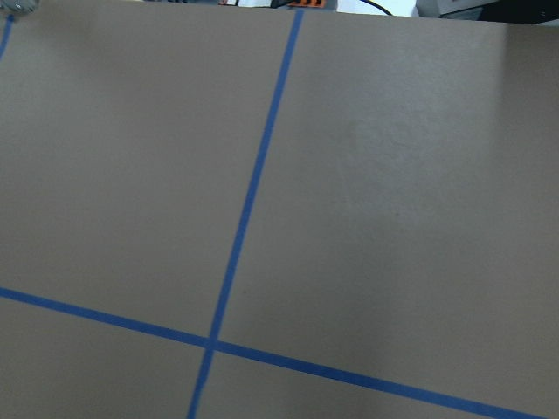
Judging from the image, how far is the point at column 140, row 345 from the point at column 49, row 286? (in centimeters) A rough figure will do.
13 centimetres

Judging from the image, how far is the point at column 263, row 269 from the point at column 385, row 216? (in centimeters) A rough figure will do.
14 centimetres

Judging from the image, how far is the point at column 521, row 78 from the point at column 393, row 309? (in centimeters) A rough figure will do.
28 centimetres

